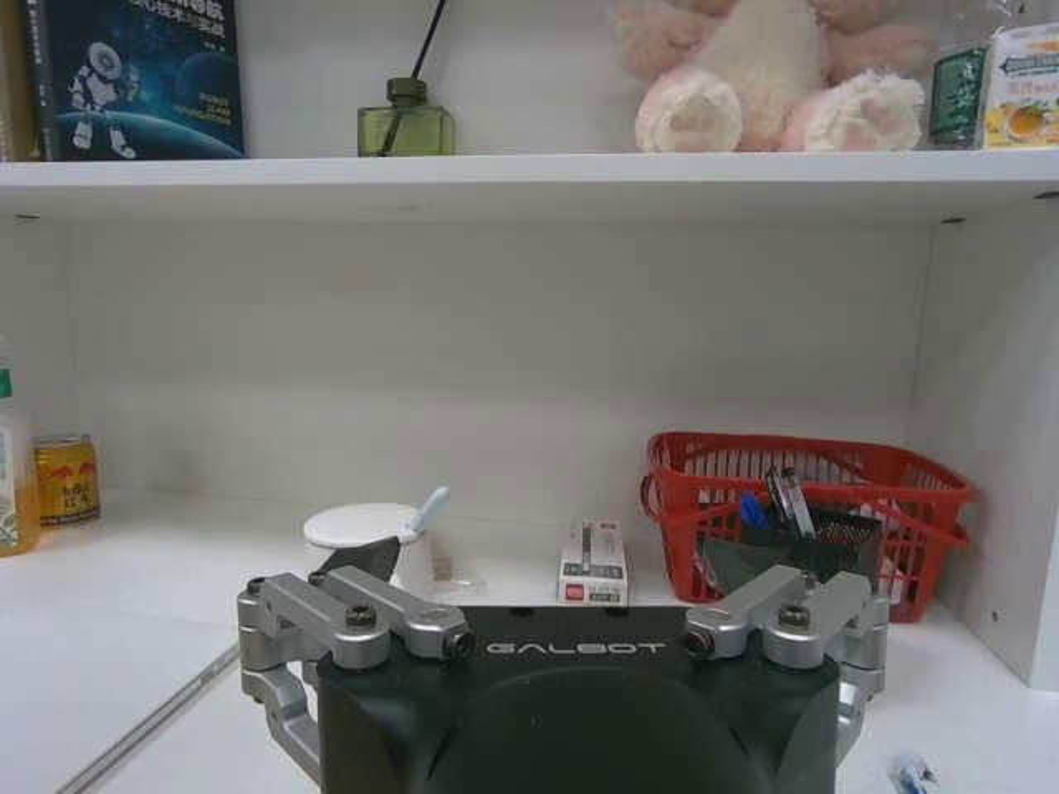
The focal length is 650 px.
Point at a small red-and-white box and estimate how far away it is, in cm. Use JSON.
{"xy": [591, 563], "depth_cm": 56.2}
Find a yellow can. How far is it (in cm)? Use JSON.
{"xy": [67, 478], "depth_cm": 65.6}
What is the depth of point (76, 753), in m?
0.333
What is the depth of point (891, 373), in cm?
63.6
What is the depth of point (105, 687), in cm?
38.7
